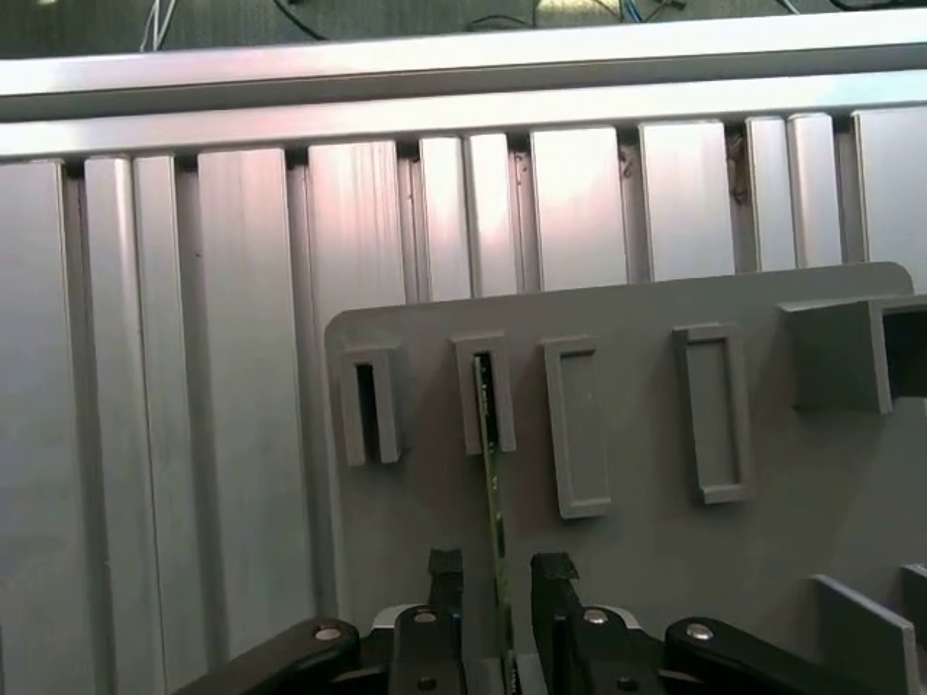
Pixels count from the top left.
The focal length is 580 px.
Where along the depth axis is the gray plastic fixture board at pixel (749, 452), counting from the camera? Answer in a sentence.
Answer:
The depth at the gray plastic fixture board at pixel (749, 452) is 0.187 m.
